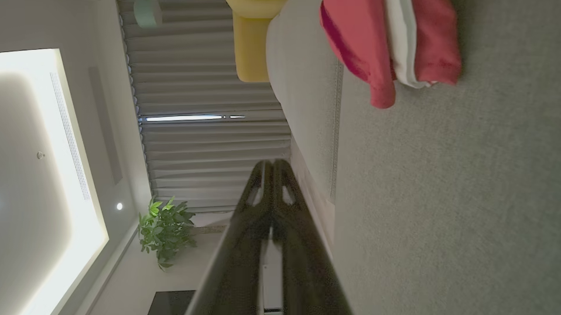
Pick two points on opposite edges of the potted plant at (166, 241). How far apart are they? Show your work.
Actual size ≈ 74.9 cm
Endpoints: (164, 203), (168, 267)
Apparent size = √((168 - 164)² + (267 - 203)²) = 64 px
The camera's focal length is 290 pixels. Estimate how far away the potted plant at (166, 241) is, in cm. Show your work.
Depth = focal length × actual size / apparent size = 290 × 74.9 / 64 = 339.4 cm
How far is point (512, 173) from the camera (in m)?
0.128
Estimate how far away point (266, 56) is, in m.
2.599
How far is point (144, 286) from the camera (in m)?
3.071
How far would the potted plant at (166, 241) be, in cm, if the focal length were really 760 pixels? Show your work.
Depth = focal length × actual size / apparent size = 760 × 74.9 / 64 = 889.4 cm
